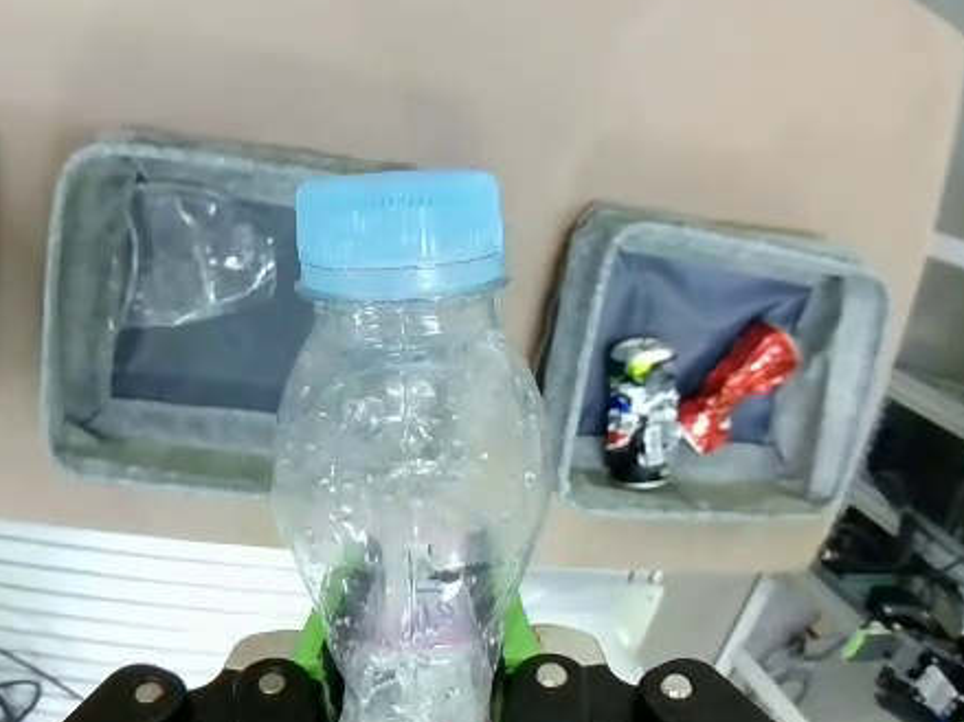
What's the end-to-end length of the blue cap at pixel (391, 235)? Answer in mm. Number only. 28
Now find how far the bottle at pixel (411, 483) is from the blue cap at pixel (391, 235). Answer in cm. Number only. 3.2
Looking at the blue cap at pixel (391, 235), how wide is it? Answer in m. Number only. 0.017
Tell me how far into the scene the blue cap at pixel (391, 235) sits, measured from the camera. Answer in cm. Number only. 10.3
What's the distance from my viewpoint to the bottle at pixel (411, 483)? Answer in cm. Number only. 10.2
